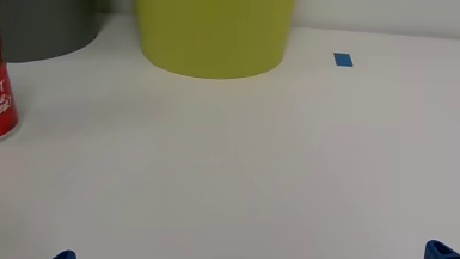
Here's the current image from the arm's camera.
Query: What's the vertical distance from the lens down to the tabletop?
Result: 0.199 m.
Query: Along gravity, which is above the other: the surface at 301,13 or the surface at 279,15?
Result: The surface at 279,15.
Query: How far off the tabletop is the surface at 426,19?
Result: 0.024 m.
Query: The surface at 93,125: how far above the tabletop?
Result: 0.000 m.
